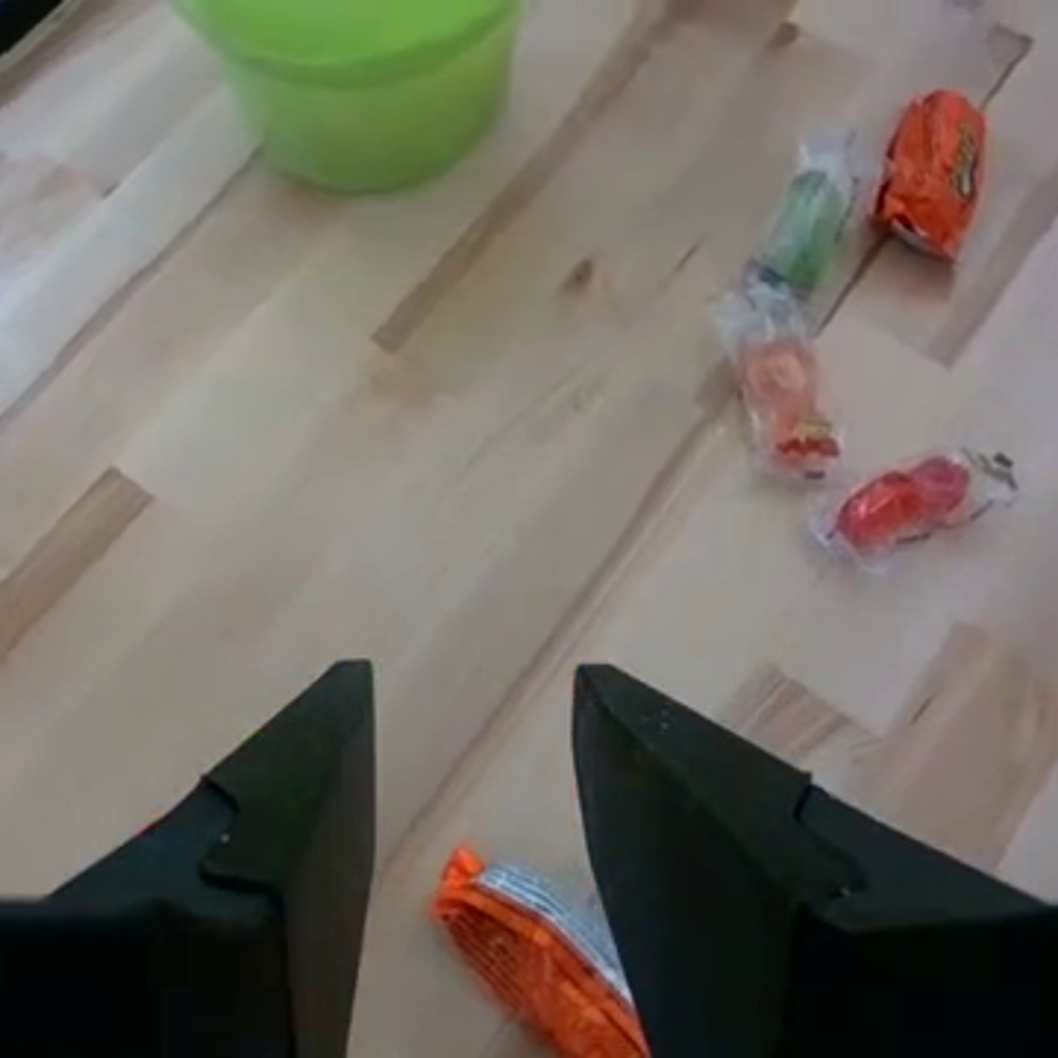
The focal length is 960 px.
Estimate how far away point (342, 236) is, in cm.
37.3
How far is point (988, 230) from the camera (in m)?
0.349
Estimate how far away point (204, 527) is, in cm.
33.5
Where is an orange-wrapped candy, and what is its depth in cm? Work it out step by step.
Pixel: (933, 160)
Opposite edges: (890, 158), (980, 184)
Span in the image = √((980 - 890)² + (184 - 158)²) = 94 px
Actual span ≈ 3.2 cm
Depth = focal length × actual span / span in the image = 960 × 3.2 / 94 = 32.7 cm
